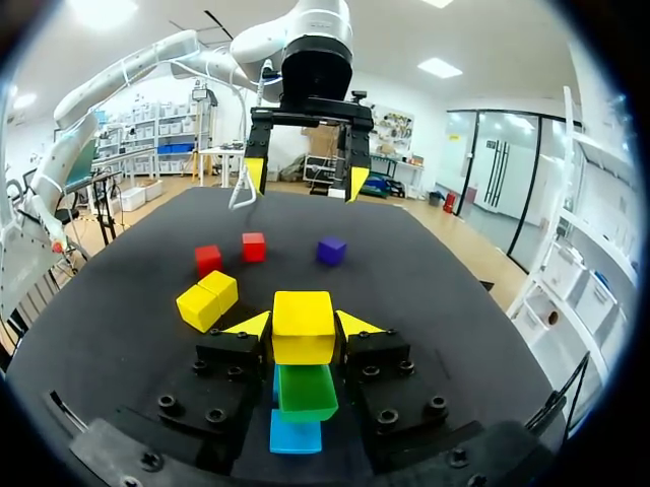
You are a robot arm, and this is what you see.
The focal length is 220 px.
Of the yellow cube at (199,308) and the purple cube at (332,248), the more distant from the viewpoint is the purple cube.
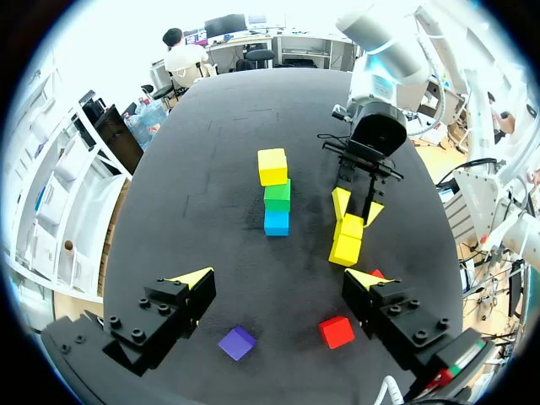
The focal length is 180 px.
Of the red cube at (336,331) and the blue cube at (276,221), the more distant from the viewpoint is the blue cube.
